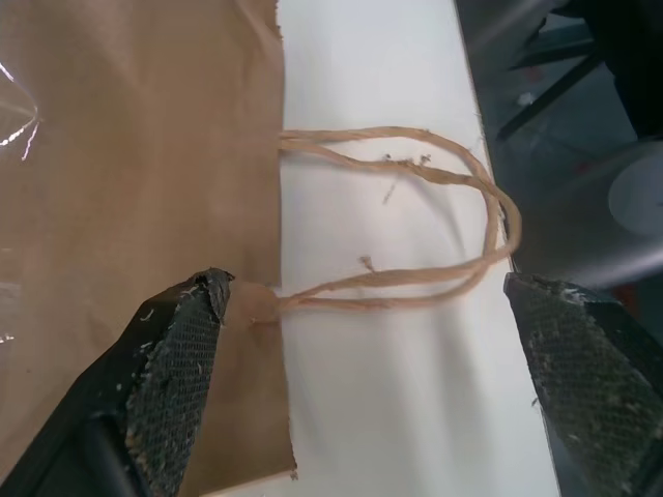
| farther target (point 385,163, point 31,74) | Point 385,163 |
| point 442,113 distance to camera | 7 inches |
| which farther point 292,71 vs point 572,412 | Point 292,71 |
